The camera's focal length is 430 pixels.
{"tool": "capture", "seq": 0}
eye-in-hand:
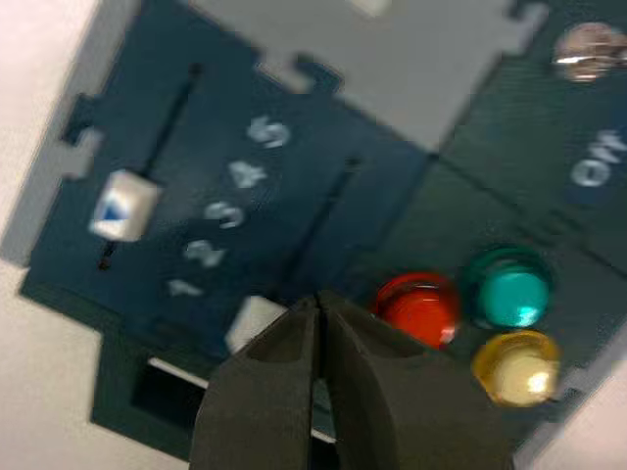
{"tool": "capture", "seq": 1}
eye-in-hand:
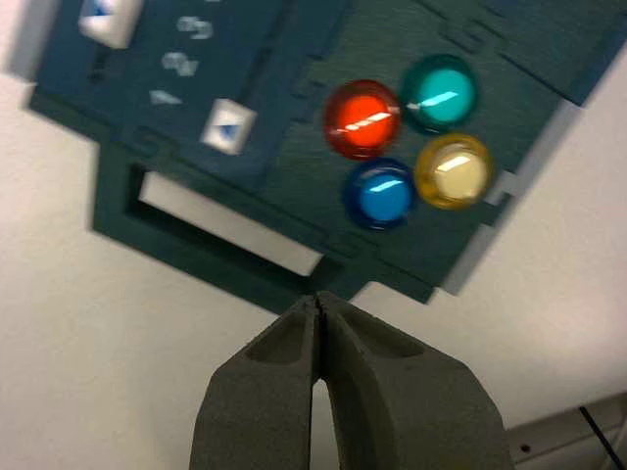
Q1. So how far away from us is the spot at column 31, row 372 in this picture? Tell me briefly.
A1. Approximately 11.6 inches.

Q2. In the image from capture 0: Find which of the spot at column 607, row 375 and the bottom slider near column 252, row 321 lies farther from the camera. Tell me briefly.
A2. It's the spot at column 607, row 375.

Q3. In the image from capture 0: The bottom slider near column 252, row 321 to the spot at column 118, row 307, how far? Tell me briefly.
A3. It comes to 1.8 inches.

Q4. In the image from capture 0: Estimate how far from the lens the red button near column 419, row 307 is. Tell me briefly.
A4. Estimated at 5.7 inches.

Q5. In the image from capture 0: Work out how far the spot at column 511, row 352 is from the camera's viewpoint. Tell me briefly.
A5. Close to 6.2 inches.

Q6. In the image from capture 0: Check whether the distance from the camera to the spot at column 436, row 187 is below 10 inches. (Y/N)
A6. Y

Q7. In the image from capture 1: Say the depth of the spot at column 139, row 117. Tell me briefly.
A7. 6.7 inches or so.

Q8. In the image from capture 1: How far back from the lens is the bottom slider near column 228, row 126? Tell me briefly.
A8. Around 6.8 inches.

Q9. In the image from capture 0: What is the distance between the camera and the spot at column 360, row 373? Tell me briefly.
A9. Roughly 3.5 inches.

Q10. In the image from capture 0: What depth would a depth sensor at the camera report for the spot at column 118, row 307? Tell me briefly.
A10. Estimated at 5.6 inches.

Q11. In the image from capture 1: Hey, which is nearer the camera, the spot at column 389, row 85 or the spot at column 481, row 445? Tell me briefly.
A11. I'd say the spot at column 481, row 445.

